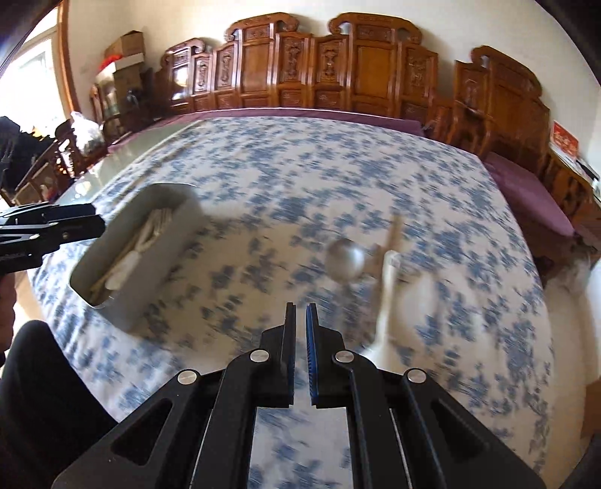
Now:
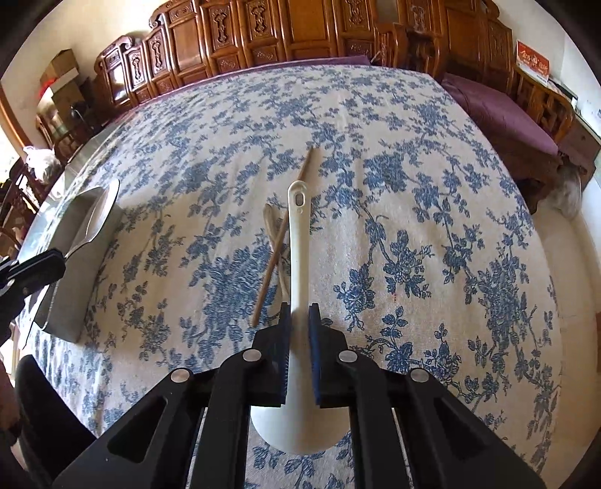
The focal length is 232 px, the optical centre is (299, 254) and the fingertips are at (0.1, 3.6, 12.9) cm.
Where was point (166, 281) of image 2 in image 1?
[268, 298]
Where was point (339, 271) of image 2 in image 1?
[419, 316]
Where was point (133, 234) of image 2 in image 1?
[224, 244]
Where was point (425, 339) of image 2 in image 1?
[468, 369]
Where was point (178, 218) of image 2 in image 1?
[277, 243]
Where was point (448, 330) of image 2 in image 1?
[482, 364]
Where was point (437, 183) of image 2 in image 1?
[482, 260]
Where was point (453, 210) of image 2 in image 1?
[491, 282]
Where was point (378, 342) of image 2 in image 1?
[441, 367]
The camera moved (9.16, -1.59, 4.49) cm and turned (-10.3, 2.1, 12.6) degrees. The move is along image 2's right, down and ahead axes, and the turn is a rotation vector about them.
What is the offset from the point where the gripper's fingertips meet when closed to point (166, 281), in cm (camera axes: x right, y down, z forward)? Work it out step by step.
Match in image 1: (268, 298)
Lens distortion: too large to triangulate
Depth ≈ 19.2 cm
Right of the camera ≈ -12.5 cm
Down from the camera ≈ 2.6 cm
Offset = (right, down, depth) - fingertips = (-12.5, 2.6, 19.2) - (0.1, 3.6, 12.9) = (-12.6, -1.0, 6.3) cm
Would closing now pinch that exact spot? no
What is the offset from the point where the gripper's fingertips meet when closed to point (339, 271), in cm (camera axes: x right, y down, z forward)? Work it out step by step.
Match in image 1: (419, 316)
Lens distortion: too large to triangulate
Depth ≈ 17.5 cm
Right of the camera = (x - centre x) · depth / focal length = (339 - 299) · 17.5 / 232 = 3.0 cm
Down from the camera = (y - centre y) · depth / focal length = (271 - 254) · 17.5 / 232 = 1.3 cm
Offset = (right, down, depth) - fingertips = (3.0, 1.3, 17.5) - (0.1, 3.6, 12.9) = (2.9, -2.3, 4.6) cm
Would closing now pinch that exact spot? no
